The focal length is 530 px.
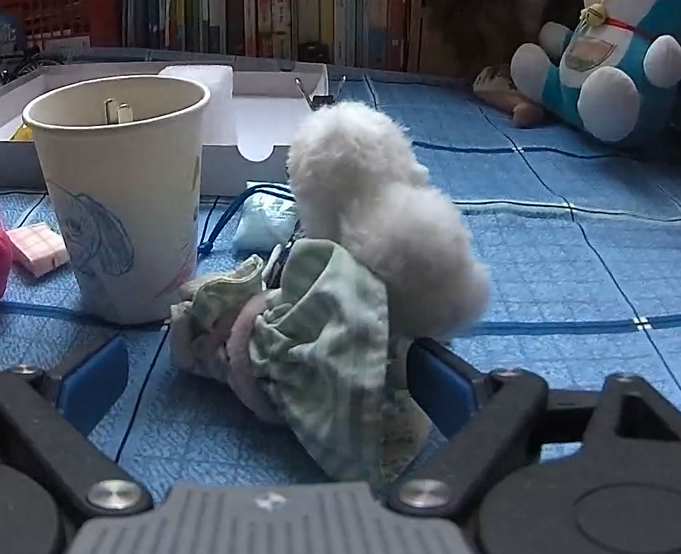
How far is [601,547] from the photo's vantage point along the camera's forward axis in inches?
1.90

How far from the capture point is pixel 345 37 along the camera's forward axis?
25.04 inches

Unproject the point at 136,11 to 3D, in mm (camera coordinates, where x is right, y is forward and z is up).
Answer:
(-249, 570, 328)

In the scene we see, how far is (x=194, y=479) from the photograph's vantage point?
0.152 meters

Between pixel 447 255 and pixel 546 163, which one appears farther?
pixel 546 163

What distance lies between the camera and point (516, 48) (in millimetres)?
501

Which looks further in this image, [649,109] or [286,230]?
[649,109]

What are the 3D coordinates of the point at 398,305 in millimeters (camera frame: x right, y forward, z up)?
(16, 149, -8)

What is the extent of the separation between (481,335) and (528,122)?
0.334 metres

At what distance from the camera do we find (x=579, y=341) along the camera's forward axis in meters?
0.220

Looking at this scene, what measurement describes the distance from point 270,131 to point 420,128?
0.125 meters

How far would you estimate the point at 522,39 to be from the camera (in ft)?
1.639

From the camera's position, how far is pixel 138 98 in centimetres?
21.5

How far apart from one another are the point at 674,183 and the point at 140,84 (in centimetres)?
39.3

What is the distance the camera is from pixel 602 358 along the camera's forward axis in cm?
21.0

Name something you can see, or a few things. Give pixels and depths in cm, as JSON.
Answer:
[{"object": "dog-drawing cup", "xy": [125, 194], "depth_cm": 17.5}, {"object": "white fluffy toy", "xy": [385, 215], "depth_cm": 15.2}]

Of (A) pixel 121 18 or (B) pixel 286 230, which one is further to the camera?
(A) pixel 121 18

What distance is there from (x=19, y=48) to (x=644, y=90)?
0.717 metres
